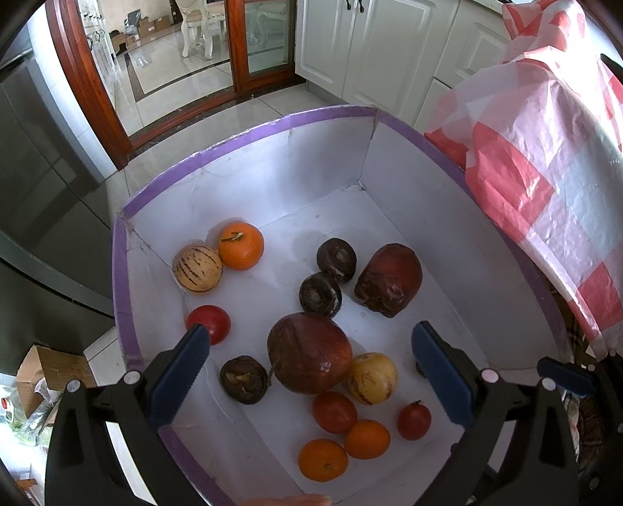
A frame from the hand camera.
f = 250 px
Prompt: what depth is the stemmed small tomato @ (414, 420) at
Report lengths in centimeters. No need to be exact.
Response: About 16 cm.

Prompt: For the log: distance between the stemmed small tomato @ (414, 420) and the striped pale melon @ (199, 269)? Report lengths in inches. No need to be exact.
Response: About 9 in.

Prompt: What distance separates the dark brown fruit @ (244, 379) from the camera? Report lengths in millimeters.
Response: About 172 mm.

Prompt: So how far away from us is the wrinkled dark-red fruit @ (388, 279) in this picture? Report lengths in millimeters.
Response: About 190 mm.

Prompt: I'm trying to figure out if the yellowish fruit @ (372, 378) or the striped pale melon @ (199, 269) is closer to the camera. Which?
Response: The yellowish fruit.

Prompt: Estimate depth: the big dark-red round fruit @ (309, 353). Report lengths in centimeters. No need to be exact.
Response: About 15 cm.

